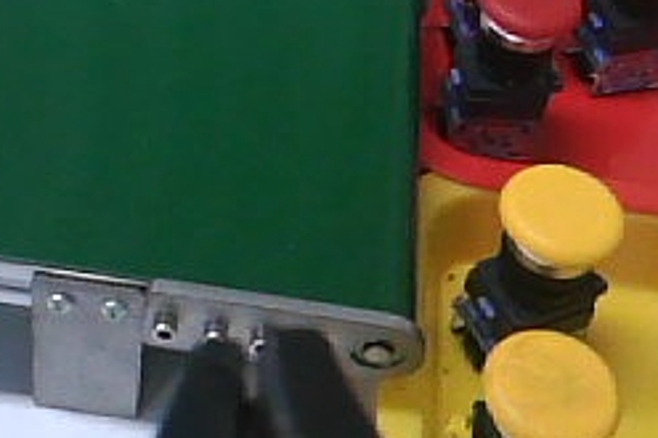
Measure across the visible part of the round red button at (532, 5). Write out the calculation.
Physical span ≈ 3.4 cm
Edge pixels: (478, 5), (577, 5)
Apparent span = 577 − 478 = 99 px
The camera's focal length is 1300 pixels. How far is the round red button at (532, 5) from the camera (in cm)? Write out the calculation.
Distance from the camera = focal length × physical span / apparent span = 1300 × 3.4 / 99 = 44.6 cm
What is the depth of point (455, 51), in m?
0.502
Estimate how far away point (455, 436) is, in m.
0.405
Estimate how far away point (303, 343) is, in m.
0.111
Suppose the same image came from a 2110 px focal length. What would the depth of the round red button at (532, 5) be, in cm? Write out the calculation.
Distance from the camera = focal length × physical span / apparent span = 2110 × 3.4 / 99 = 72.5 cm
